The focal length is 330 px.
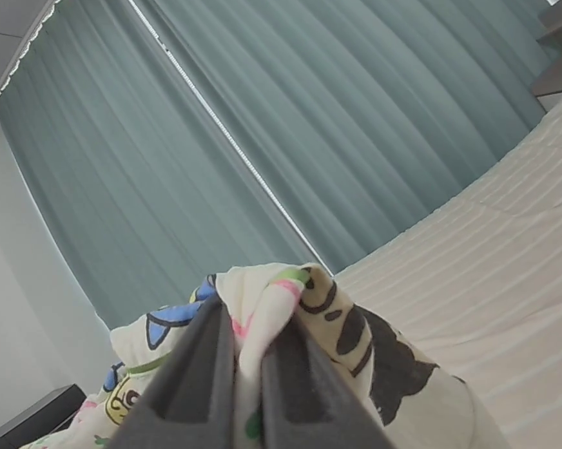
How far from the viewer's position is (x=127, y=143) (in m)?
1.85

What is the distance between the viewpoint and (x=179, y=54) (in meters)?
1.58

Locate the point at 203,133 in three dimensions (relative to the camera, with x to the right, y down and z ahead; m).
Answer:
(-0.409, -0.469, 1.686)

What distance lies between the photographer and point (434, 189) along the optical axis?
147.1cm

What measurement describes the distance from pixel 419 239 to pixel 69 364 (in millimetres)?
2232

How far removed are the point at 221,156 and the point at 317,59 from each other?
69.4 cm

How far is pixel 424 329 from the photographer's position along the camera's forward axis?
0.72 meters

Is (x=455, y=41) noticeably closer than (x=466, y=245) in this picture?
No

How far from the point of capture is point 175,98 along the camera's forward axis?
1670mm

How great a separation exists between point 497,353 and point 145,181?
1.84 meters

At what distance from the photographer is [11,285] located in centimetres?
194.0

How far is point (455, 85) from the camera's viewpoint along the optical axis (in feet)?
4.31

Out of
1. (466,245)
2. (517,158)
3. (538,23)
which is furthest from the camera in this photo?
(538,23)

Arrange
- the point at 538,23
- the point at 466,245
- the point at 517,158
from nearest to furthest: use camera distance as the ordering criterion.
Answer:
1. the point at 466,245
2. the point at 517,158
3. the point at 538,23

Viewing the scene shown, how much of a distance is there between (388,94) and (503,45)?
0.58 m

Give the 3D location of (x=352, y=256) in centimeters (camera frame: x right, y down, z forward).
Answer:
(34.5, 16.2, 166.9)

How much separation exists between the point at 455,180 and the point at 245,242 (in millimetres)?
1071

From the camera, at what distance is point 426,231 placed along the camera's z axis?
3.785 ft

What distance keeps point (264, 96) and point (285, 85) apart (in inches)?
4.61

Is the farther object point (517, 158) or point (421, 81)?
point (421, 81)

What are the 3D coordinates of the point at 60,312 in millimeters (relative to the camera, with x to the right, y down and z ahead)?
(-1500, 709, 2105)

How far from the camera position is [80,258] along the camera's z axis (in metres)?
2.24
